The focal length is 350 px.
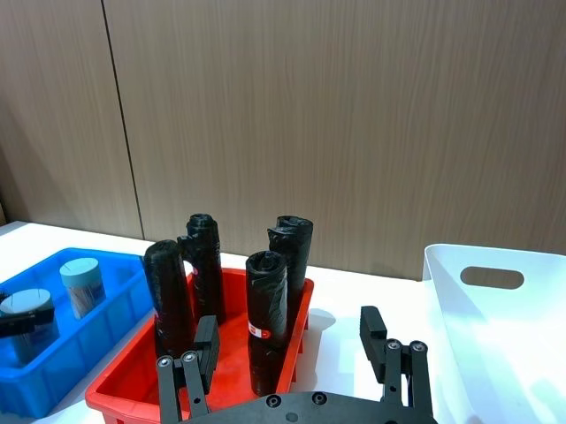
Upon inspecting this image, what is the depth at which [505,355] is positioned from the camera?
43.8cm

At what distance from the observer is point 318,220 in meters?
0.623

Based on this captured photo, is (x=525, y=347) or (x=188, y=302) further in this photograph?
(x=525, y=347)

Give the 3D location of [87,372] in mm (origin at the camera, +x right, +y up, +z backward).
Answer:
(-234, -193, -415)

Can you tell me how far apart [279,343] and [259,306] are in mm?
53

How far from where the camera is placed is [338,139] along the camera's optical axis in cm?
56.2

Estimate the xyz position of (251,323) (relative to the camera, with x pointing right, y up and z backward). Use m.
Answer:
(-0.030, -0.113, -0.351)

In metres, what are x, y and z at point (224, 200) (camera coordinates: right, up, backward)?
(-0.111, 0.022, -0.670)

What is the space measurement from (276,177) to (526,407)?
1.506ft

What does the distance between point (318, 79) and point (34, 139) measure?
64.4 centimetres

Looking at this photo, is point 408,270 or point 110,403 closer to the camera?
point 110,403

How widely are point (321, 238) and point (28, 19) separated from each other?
691 millimetres

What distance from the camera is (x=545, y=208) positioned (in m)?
0.504

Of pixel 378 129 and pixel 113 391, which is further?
pixel 378 129

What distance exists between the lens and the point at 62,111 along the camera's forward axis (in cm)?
71.1

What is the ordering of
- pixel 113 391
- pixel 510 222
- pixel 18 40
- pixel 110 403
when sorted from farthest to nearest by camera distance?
pixel 18 40 → pixel 510 222 → pixel 113 391 → pixel 110 403

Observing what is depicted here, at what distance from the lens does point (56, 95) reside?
70.3 cm

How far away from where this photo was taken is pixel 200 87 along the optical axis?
604mm

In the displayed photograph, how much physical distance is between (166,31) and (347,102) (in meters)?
0.331

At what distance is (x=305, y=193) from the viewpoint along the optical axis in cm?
61.4

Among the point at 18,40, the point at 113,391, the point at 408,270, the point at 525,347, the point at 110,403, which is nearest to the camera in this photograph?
the point at 110,403

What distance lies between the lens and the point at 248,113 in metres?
0.594

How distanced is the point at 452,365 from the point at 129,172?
660 millimetres
